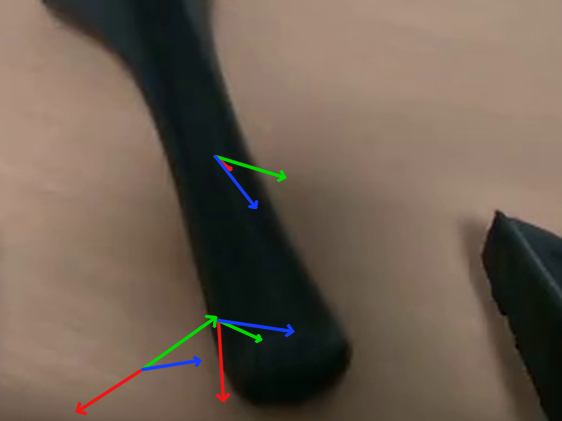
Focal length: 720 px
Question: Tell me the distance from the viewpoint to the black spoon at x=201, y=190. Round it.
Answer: 0.16 m.

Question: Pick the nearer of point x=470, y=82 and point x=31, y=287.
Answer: Point x=31, y=287.

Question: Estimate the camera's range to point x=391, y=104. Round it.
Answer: 0.19 m.

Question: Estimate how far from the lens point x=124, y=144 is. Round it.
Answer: 0.18 m.

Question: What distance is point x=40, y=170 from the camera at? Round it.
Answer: 0.17 m.

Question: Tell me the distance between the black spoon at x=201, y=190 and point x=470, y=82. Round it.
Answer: 0.09 m.

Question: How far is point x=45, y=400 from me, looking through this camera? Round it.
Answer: 0.13 m.

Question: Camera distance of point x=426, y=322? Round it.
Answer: 0.15 m.

